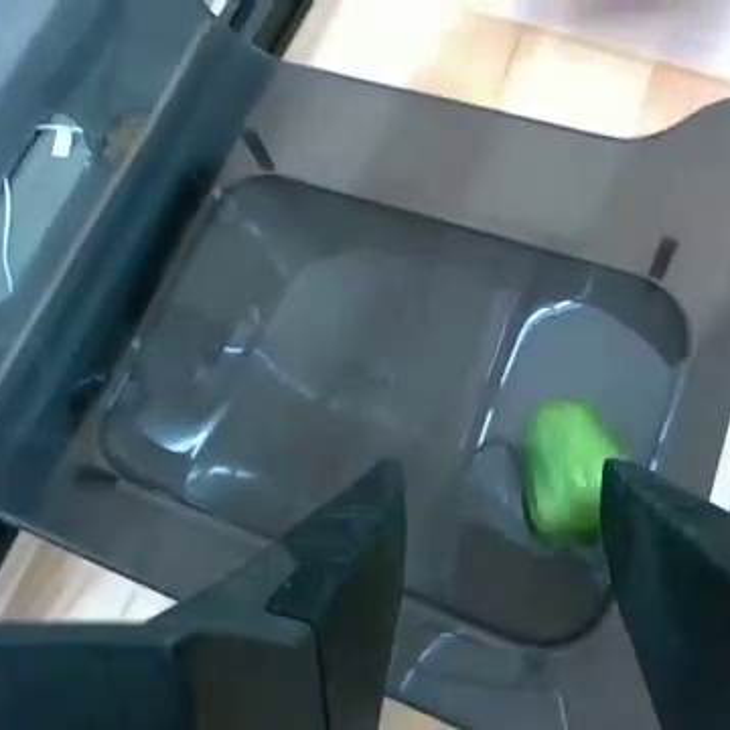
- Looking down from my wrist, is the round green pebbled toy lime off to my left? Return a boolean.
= false
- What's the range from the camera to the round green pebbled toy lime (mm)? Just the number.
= 172
